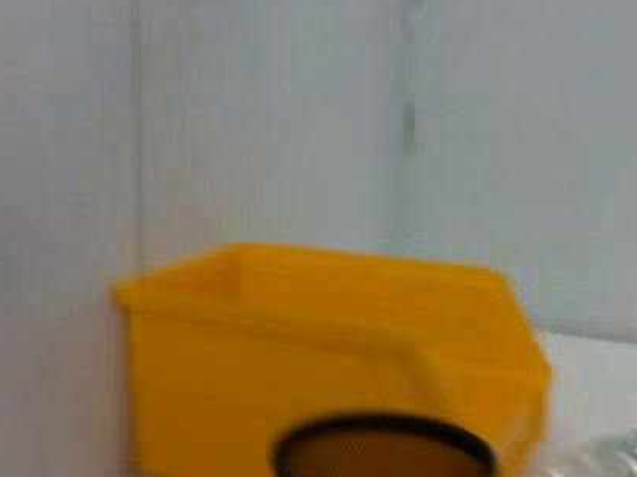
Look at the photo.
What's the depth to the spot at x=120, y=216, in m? 0.521 m.
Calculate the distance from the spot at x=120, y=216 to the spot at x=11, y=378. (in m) 0.108 m.
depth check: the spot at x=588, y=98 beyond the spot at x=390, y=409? Yes.
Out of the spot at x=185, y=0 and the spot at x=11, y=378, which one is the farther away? The spot at x=185, y=0.
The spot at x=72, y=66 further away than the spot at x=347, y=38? No.
